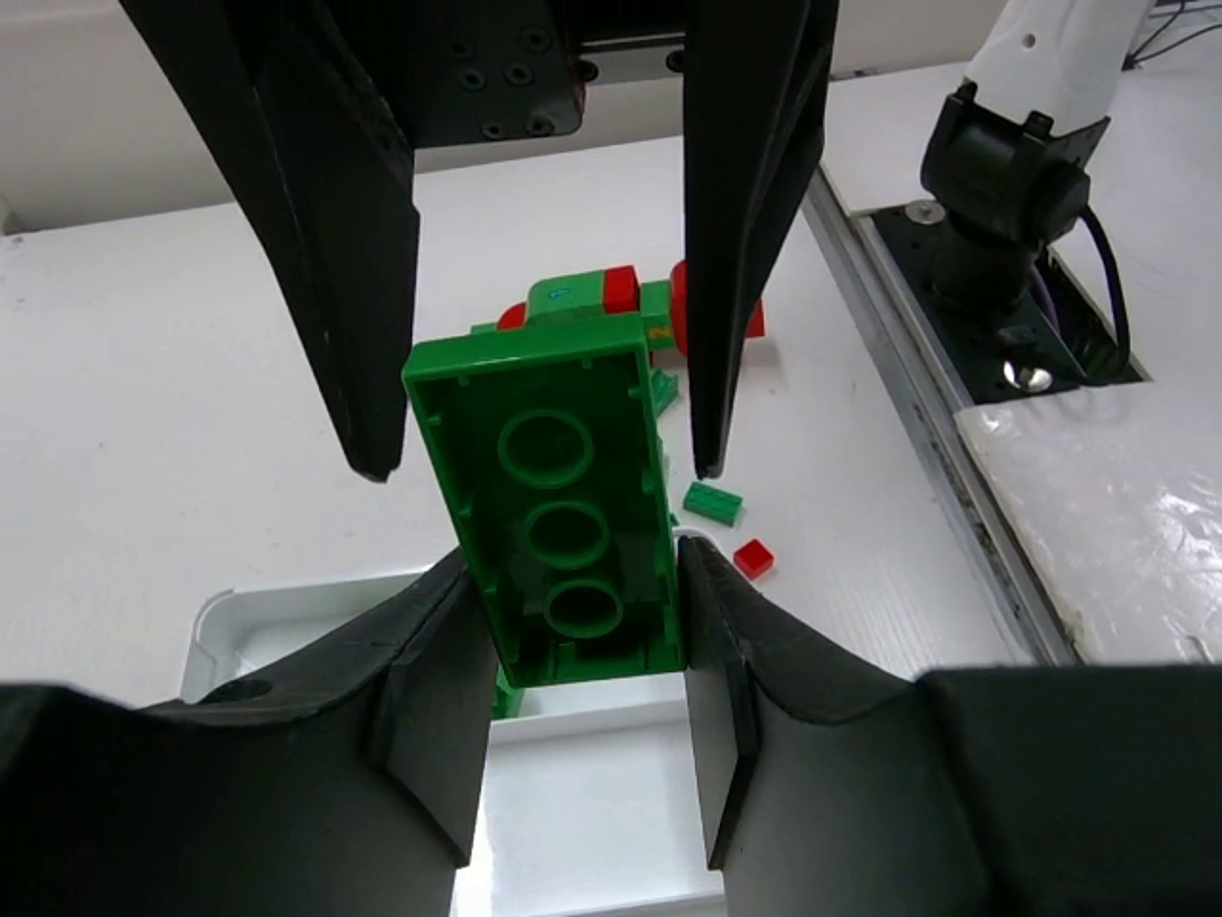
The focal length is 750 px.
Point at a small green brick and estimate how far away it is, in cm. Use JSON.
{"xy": [569, 297], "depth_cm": 47.4}
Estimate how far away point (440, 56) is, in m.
0.141
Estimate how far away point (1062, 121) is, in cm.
38.2
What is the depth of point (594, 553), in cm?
11.6
